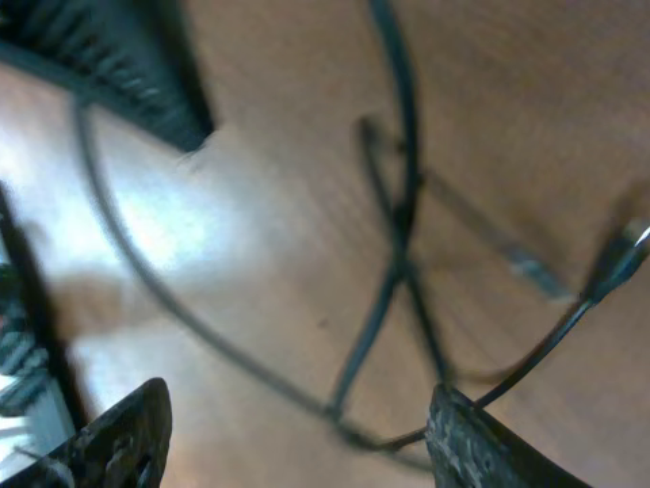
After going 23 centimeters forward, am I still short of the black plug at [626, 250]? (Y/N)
N
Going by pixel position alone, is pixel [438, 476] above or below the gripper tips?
below
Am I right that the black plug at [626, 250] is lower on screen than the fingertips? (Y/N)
N
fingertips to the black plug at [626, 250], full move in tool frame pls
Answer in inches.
7.2 inches right, 1.4 inches down and 6.1 inches forward
